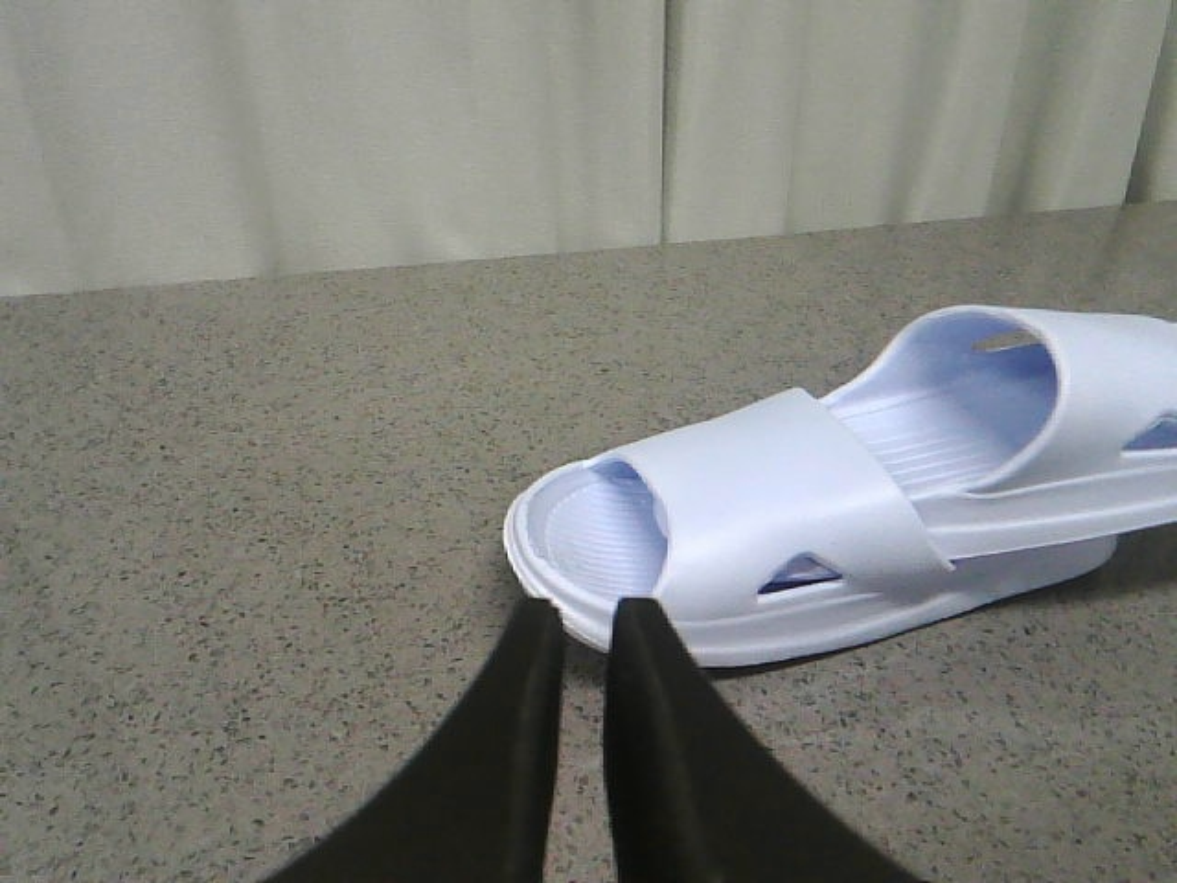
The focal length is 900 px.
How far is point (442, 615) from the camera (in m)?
0.317
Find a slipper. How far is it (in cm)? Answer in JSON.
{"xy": [975, 473], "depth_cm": 31.7}
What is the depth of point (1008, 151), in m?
0.679
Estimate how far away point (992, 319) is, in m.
0.327
